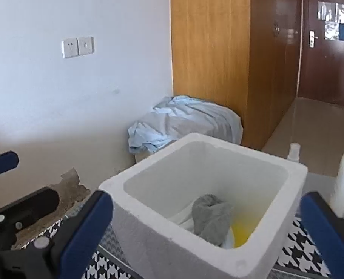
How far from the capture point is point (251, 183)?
0.289 m

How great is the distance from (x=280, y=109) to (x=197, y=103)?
134.8 centimetres

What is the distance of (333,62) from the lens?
278.9 cm

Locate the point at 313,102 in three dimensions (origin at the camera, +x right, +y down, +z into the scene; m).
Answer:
(2.222, -0.577, 3.132)

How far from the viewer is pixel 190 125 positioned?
1.329 meters

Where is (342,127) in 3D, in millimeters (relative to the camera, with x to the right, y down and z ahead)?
(2069, -127, 2267)

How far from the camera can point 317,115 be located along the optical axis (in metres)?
2.639

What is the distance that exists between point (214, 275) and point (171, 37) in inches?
63.86

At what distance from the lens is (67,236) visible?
0.077 meters

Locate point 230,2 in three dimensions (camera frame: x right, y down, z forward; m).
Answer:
(0.330, -0.830, 1.188)

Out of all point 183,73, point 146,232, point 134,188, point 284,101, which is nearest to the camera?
point 146,232

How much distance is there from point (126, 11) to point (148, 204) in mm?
1234

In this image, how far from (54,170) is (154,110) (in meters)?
0.790

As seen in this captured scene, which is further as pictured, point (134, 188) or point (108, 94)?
point (108, 94)

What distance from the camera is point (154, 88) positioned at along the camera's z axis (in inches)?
61.02

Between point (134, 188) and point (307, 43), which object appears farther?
point (307, 43)

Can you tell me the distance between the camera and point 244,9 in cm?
115.8

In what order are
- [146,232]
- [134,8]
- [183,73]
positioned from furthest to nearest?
[183,73] > [134,8] > [146,232]

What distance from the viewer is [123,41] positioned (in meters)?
1.241

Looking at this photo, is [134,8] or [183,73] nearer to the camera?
[134,8]

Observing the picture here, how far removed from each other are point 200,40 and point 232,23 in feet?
0.835

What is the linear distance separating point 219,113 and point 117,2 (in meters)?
0.914

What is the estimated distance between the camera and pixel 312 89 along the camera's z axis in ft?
10.413
